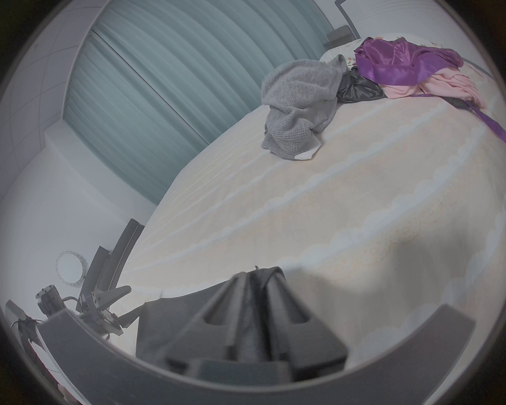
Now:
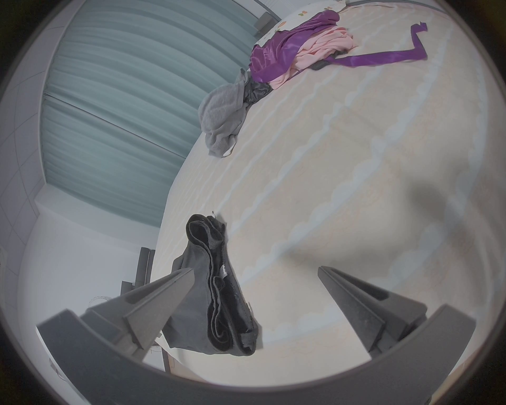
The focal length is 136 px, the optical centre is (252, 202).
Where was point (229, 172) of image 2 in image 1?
[318, 198]
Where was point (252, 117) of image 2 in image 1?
[356, 119]
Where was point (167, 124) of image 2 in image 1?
[203, 102]
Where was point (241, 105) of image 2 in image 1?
[334, 96]
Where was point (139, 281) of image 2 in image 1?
[118, 252]
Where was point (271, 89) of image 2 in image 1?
[383, 96]
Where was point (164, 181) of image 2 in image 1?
[178, 160]
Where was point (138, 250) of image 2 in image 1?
[127, 220]
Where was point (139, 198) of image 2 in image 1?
[146, 169]
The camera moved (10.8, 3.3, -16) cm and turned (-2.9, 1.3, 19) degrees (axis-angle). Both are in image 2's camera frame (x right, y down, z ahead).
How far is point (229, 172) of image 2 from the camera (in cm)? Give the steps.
In image 1: (318, 198)
Lens distortion: small
With the camera's turn undone = (318, 198) rotated by (2.9, -1.3, -19) degrees = (309, 171)
Disparity in x = 309 - 229 = 80 px
Pixels from centre = 309 - 252 = 57 px
Depth = (focal length · move right - pixels from centre · move ahead) / disparity = (136 · 10.8 - 57 · (-16)) / 80 = (1468.8 - (-912)) / 80 = 2380.8 / 80 = 29.8 cm
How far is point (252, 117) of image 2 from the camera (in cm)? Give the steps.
In image 1: (356, 119)
Lens distortion: too large to triangulate
Depth ≈ 31.8 cm
